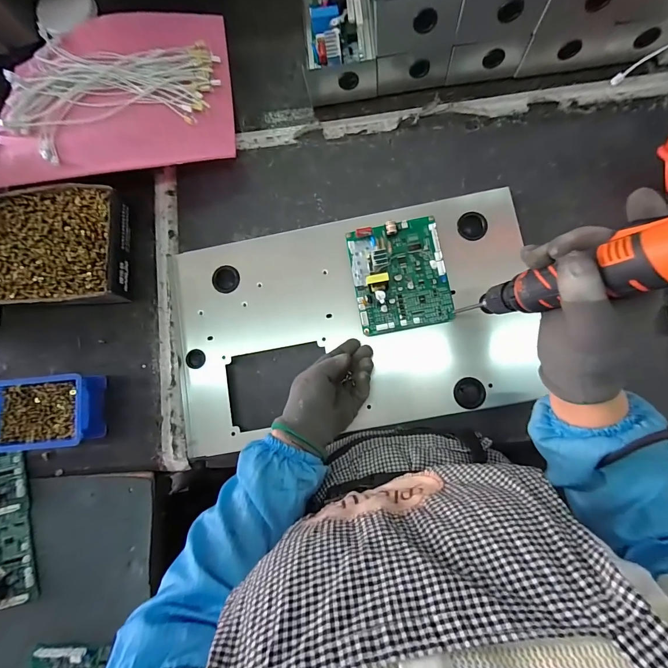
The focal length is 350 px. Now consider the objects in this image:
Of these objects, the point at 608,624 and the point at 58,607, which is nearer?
the point at 608,624

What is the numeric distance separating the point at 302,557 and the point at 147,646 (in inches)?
6.04

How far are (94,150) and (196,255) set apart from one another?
8.52 inches

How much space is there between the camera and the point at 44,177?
1.800 ft

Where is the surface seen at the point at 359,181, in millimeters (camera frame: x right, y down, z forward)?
(41, -241, 543)

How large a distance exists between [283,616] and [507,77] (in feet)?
2.366

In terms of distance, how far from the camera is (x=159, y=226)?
0.576 m

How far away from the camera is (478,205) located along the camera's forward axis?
19.24 inches

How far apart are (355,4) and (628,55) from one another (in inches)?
16.83

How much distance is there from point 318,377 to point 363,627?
0.832 feet

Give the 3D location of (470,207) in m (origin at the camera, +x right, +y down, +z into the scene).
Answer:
(0.199, -0.185, 0.491)

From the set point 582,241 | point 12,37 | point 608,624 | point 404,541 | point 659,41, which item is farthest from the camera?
point 12,37

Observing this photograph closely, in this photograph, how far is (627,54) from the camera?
0.493 metres

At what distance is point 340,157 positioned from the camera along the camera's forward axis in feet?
1.794

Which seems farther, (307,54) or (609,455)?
(307,54)

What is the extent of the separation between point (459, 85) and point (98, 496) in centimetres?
83.8

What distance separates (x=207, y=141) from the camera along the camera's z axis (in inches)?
21.43

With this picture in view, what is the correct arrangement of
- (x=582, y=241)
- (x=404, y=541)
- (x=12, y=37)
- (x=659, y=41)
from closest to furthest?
(x=404, y=541) < (x=582, y=241) < (x=659, y=41) < (x=12, y=37)

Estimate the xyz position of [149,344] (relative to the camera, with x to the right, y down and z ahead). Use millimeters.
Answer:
(-282, 15, 552)

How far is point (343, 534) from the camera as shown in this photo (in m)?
0.231

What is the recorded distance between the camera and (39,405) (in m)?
0.522

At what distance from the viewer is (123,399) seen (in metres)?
0.548

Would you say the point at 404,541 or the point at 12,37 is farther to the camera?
the point at 12,37
